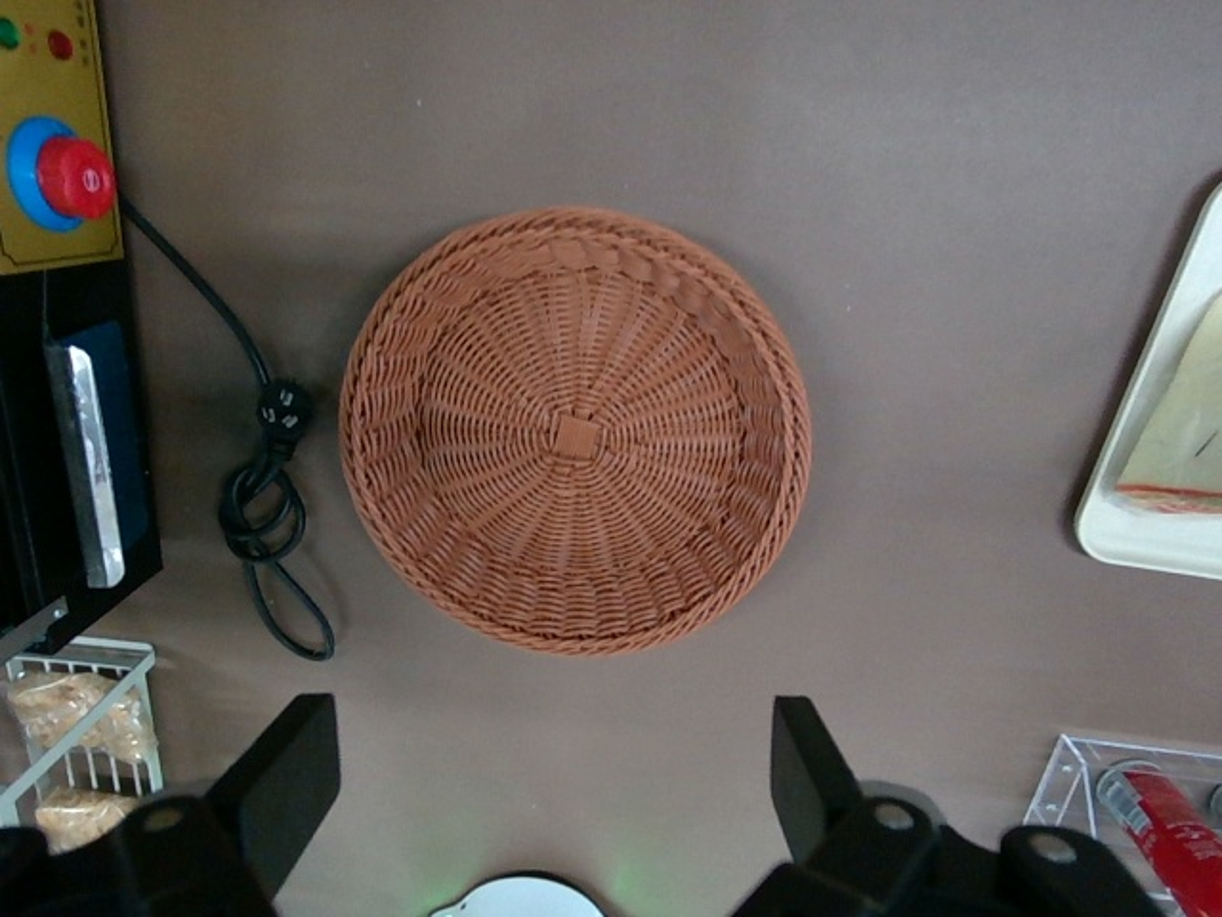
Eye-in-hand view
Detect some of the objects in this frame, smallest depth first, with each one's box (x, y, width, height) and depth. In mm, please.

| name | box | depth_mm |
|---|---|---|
| brown wicker basket | [342, 208, 468, 447] | 498 |
| white rectangular tray | [1075, 187, 147, 392] | 517 |
| red soda can | [1096, 760, 126, 157] | 538 |
| plastic-wrapped bread | [6, 672, 151, 92] | 595 |
| white wire basket | [0, 636, 162, 191] | 597 |
| white wire basket | [1023, 736, 199, 181] | 608 |
| plastic-wrapped bread | [34, 787, 105, 67] | 626 |

